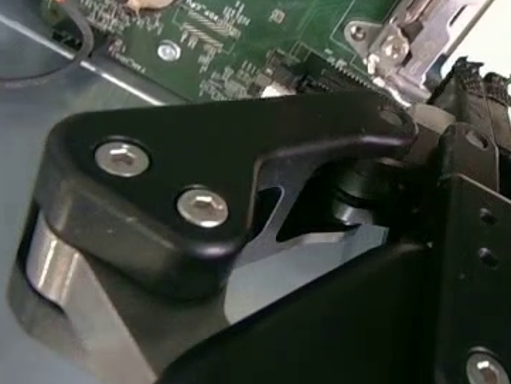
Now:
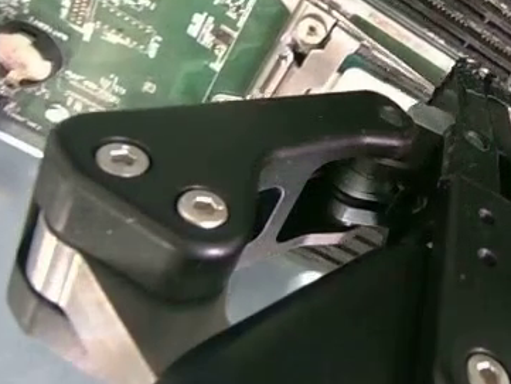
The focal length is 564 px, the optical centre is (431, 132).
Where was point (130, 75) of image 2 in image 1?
[258, 2]
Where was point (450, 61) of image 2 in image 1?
out of view
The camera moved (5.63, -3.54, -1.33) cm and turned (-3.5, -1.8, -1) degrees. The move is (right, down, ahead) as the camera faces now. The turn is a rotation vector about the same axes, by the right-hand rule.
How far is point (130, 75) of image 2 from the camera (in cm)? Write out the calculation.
In image 1: (258, 2)
Lens distortion: small
Without the rotation = (258, 2) rotated by (3.5, 1.8, 1) degrees = (277, -36)
Disparity in x = 277 - 130 = 147 px
Pixels from centre = 277 - 431 = -154 px
Depth = (focal length * move right - pixels from centre * move ahead) / disparity = (564 * 5.63 - (-154) * (-1.33)) / 147 = (3175.32 - 204.82) / 147 = 2970.5 / 147 = 20.2 cm
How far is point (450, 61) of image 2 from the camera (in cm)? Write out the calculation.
In image 1: out of view, so can't triangulate
Depth by eye: about 18.1 cm
